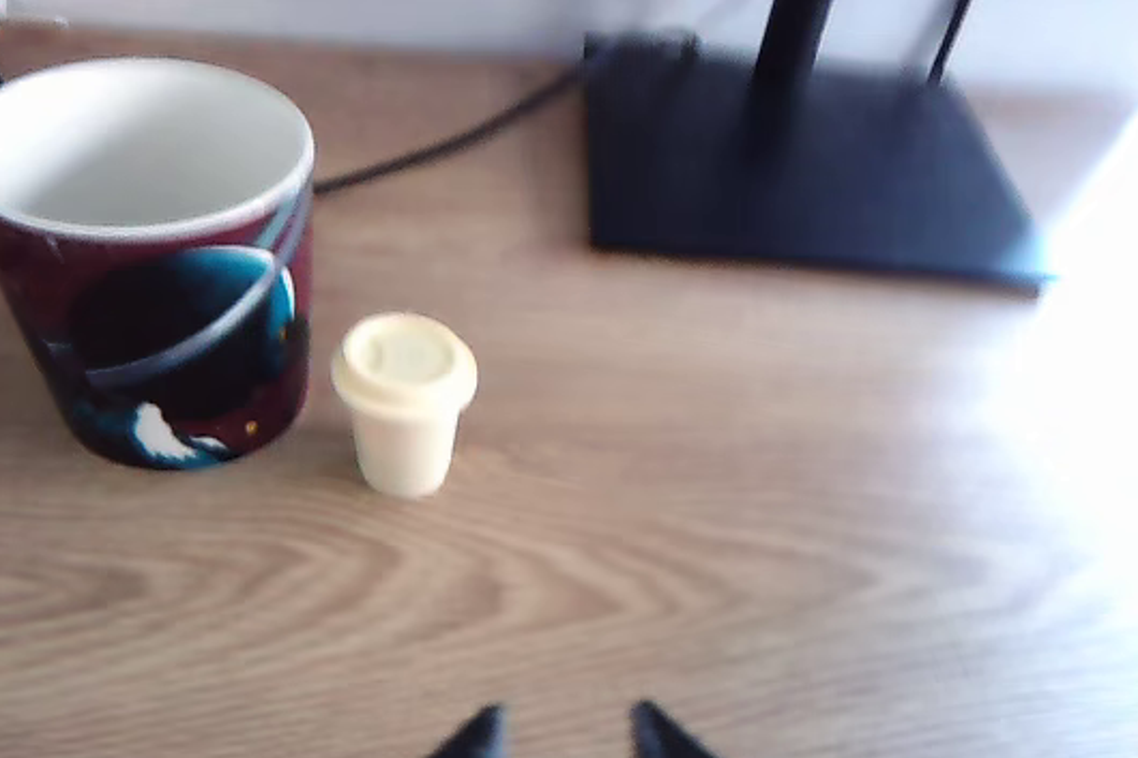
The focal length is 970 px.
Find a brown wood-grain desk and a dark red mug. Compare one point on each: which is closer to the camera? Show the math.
Brown wood-grain desk: pixel (735, 555), depth ≈ 27.2 cm
Dark red mug: pixel (134, 254), depth ≈ 21.2 cm
Depths: 21.2 < 27.2
Answer: dark red mug
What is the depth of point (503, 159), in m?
0.411
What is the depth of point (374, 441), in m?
0.256
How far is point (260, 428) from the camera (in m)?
0.275
